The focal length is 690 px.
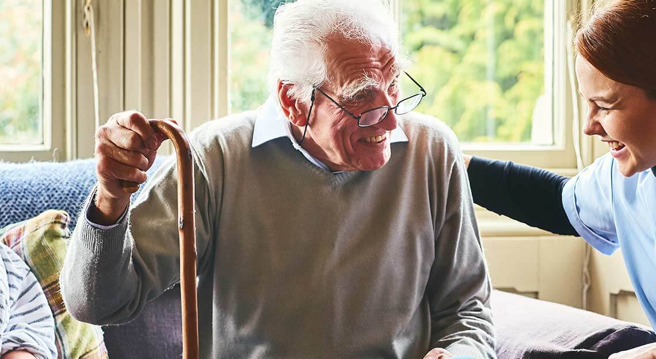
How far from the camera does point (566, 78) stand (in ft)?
8.24

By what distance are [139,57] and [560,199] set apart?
1.30 m

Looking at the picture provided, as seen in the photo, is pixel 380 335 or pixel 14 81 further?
pixel 14 81

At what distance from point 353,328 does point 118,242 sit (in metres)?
0.52

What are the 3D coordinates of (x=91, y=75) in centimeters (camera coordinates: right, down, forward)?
(-72, -32, 209)

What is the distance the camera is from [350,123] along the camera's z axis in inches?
54.0

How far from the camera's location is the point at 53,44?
208cm

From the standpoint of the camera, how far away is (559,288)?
2473 millimetres

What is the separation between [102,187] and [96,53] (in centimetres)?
116

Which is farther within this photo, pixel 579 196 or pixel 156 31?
pixel 156 31

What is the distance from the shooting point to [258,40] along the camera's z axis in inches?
89.9

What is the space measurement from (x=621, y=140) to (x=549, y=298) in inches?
50.8

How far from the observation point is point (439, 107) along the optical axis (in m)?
2.49

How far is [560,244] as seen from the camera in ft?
8.02

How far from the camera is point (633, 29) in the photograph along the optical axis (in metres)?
1.27

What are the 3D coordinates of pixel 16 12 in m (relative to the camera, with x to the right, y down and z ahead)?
(-0.94, -0.50, 2.06)

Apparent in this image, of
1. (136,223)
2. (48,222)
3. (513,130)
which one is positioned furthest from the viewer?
(513,130)

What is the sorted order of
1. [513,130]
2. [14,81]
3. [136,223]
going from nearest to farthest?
[136,223] < [14,81] < [513,130]

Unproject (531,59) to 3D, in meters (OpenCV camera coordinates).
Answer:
(0.76, -0.45, 2.57)

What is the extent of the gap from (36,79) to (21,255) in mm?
816

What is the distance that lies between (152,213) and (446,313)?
66 cm

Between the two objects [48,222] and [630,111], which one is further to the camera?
[48,222]

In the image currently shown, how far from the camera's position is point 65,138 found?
6.92 feet
